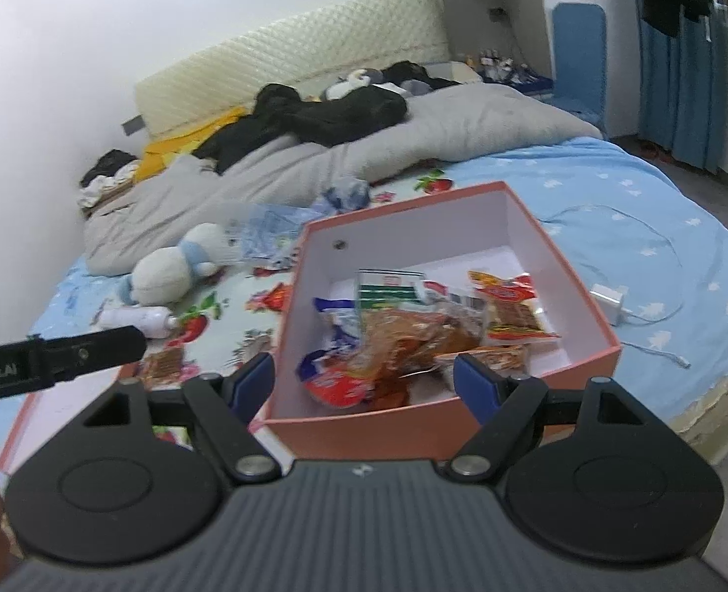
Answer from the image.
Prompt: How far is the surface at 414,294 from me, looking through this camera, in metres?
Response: Maybe 0.504 metres.

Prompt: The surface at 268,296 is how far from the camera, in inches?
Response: Around 24.0 inches.

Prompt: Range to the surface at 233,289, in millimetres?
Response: Roughly 676 millimetres from the viewpoint.

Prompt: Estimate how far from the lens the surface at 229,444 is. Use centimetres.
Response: 6.3 centimetres, roughly.

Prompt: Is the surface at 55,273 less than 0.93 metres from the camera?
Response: no

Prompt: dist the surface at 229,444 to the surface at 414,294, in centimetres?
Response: Close to 45.2 centimetres.

